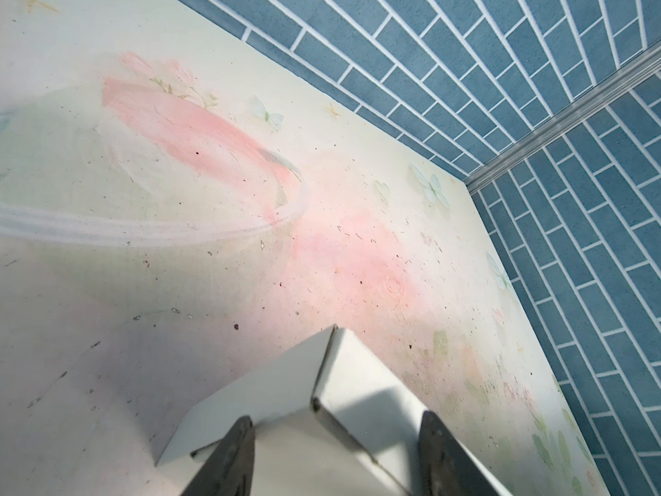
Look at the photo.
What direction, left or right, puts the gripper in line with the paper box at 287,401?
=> left
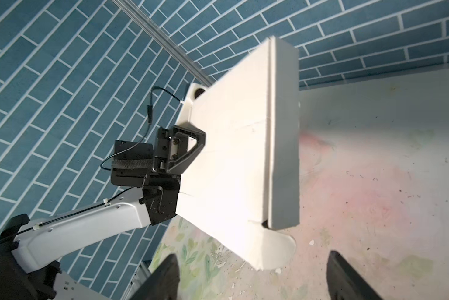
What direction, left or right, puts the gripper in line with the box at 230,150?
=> left
